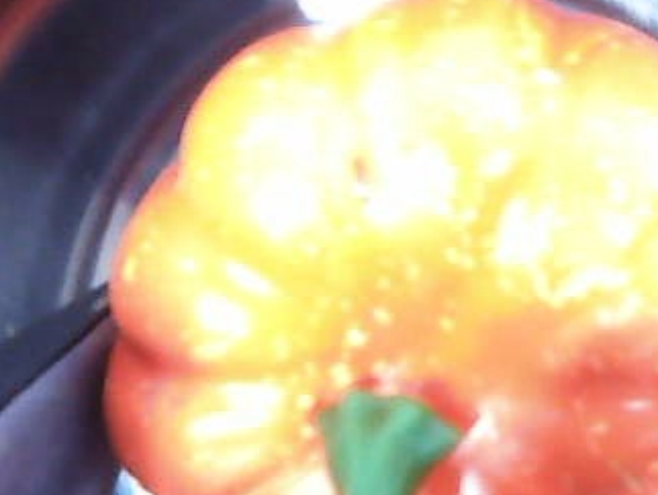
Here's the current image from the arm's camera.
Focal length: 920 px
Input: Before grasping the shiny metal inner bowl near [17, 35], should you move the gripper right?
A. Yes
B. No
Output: B
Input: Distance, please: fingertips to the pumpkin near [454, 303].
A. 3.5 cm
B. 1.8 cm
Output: A
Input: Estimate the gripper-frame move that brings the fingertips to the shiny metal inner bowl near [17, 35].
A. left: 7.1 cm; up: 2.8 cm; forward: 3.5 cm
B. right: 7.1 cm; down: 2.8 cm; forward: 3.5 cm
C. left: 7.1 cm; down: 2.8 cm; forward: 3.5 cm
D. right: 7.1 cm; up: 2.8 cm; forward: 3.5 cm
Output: A
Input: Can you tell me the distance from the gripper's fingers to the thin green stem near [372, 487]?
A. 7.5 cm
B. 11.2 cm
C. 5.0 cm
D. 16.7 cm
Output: C
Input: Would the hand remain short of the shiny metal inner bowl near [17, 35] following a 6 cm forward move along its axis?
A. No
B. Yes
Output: A
